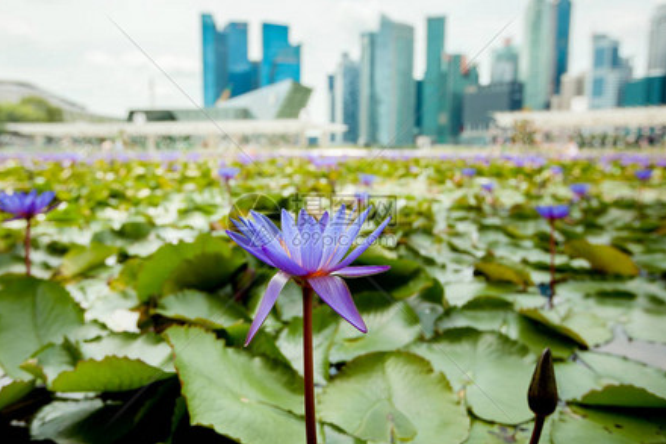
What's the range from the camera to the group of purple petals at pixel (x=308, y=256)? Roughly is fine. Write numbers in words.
Thirty-four centimetres
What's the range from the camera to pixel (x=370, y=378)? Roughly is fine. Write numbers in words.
Fifty-seven centimetres
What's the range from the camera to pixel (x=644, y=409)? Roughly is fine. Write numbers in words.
Fifty-seven centimetres
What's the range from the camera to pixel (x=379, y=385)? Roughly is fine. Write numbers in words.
Fifty-six centimetres
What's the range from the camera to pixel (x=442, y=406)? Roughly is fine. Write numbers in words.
Fifty-four centimetres
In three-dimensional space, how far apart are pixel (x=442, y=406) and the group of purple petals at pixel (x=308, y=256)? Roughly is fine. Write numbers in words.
Thirty-one centimetres
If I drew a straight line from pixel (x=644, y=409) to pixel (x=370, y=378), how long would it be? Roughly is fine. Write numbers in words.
Thirty-two centimetres
